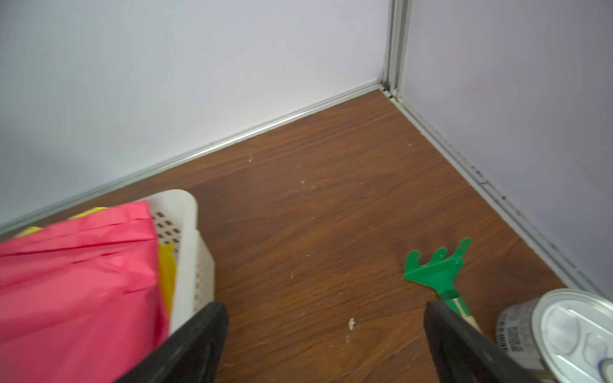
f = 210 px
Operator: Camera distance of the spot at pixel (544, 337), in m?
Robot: roughly 0.162m
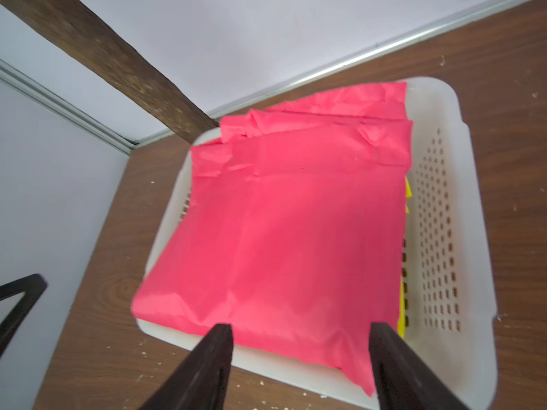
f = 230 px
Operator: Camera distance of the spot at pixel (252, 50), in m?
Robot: roughly 0.444m
